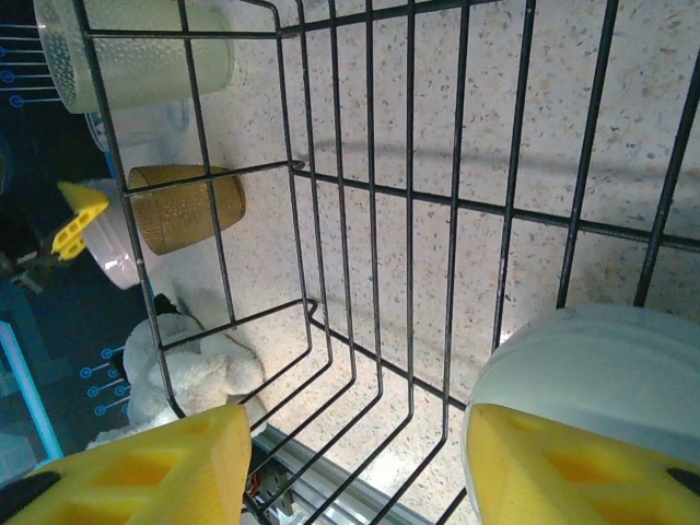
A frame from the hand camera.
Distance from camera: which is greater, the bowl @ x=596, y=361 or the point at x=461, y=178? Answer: the point at x=461, y=178
